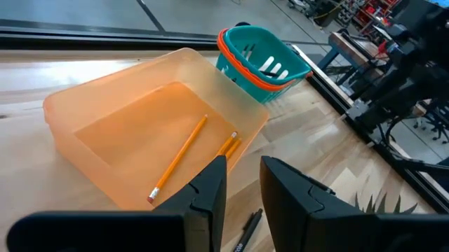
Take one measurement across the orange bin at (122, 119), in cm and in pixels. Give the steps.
True size ≈ 27.2 cm
Edge pixels: (71, 162), (253, 99)
Size in pixels = √((253 − 71)² + (162 − 99)²) = 193 px
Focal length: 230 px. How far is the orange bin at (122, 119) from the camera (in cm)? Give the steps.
Distance from the camera = focal length × true size / size in pixels = 230 × 27.2 / 193 = 32.4 cm
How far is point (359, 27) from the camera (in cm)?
457.5
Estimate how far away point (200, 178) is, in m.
0.081
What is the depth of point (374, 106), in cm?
64.1
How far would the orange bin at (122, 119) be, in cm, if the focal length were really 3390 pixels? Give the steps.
Distance from the camera = focal length × true size / size in pixels = 3390 × 27.2 / 193 = 477.8 cm
